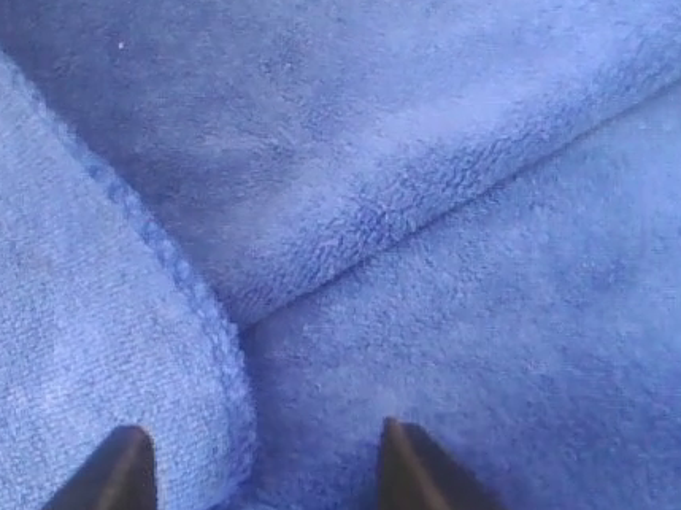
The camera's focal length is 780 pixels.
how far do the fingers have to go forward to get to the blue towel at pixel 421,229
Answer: Roughly 30 millimetres.
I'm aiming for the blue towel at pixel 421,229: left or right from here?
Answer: Right.
